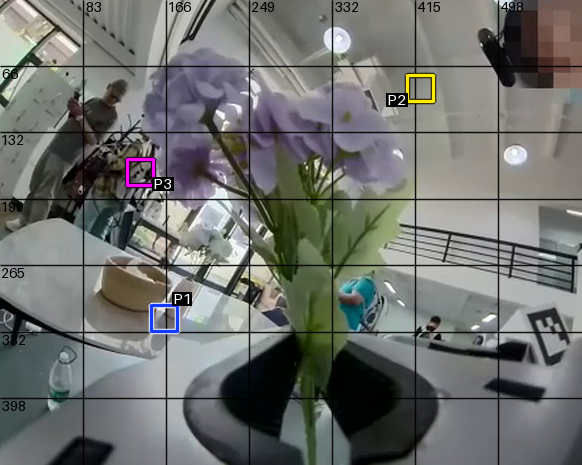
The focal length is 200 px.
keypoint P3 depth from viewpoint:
1.4 m
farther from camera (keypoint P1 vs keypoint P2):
keypoint P2
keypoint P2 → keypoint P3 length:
5.8 m
